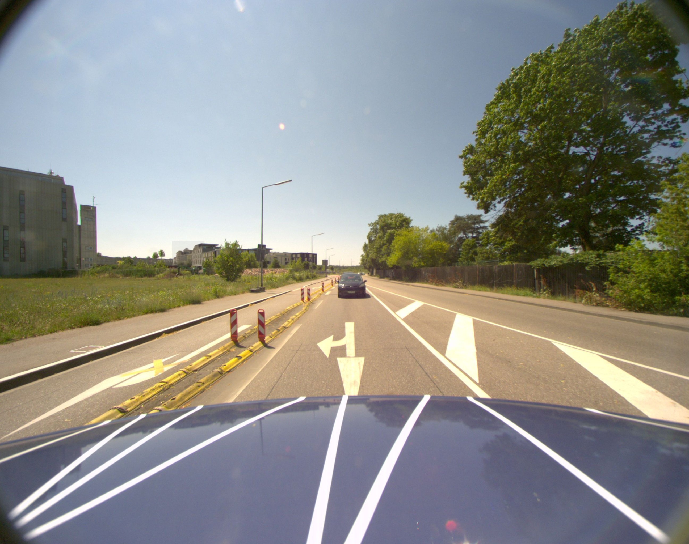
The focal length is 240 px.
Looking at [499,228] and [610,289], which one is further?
[499,228]

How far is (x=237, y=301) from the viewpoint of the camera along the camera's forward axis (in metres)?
13.3

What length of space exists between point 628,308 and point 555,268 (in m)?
3.80

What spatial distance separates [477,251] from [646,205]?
53046 millimetres

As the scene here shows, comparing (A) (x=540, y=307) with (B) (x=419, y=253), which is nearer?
(A) (x=540, y=307)

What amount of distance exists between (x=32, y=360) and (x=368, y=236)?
178 feet

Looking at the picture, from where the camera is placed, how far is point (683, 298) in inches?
332

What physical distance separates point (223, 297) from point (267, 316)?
610 cm

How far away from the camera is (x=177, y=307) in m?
10.2

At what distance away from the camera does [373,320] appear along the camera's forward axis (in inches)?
334

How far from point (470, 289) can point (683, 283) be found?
1223 centimetres

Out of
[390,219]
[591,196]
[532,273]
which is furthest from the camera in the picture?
[390,219]

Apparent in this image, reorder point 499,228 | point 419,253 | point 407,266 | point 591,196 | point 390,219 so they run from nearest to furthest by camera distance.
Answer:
point 591,196, point 499,228, point 419,253, point 407,266, point 390,219

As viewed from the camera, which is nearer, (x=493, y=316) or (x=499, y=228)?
(x=493, y=316)

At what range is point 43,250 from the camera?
5882cm

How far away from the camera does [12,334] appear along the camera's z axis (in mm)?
5788

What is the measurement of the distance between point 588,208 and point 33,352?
30441 millimetres

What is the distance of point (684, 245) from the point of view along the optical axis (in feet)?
31.5

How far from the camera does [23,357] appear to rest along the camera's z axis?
15.5 feet

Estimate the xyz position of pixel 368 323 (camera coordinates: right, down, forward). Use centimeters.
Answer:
(74, 160, 792)

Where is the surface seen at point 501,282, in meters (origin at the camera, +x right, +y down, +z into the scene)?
(11.14, 0.55, 17.28)

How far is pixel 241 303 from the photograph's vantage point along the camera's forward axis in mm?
12445

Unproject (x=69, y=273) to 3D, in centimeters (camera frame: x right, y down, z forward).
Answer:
(-6703, -25, 5870)
